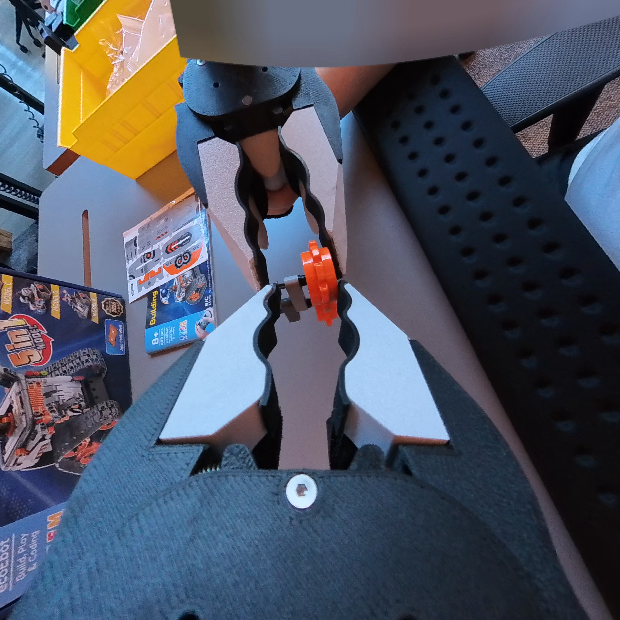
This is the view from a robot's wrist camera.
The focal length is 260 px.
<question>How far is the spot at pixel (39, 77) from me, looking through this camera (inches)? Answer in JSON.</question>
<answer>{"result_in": 110.2}</answer>
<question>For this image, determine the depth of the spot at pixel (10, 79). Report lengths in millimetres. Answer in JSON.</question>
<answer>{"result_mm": 2046}</answer>
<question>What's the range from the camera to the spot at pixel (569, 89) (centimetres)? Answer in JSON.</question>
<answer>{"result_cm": 30.1}</answer>
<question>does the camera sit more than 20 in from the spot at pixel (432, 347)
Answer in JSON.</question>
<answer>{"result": false}</answer>
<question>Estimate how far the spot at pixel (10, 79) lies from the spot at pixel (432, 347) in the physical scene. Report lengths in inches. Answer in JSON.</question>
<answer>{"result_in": 140.7}</answer>
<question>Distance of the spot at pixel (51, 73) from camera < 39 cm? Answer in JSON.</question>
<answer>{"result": false}</answer>
